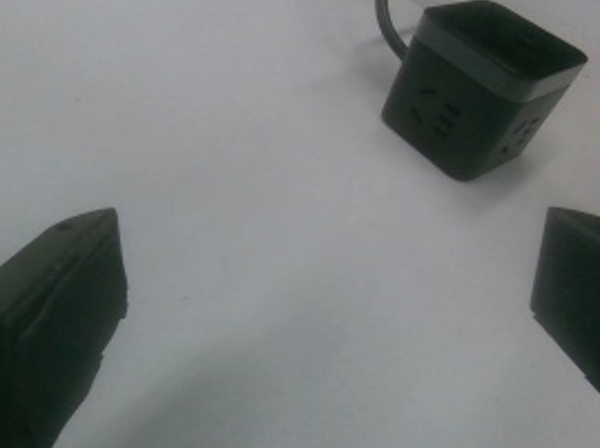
the black cube power strip at (489,72) z-depth: 193 mm
the black cube power strip at (489,72) width estimate: 70 mm
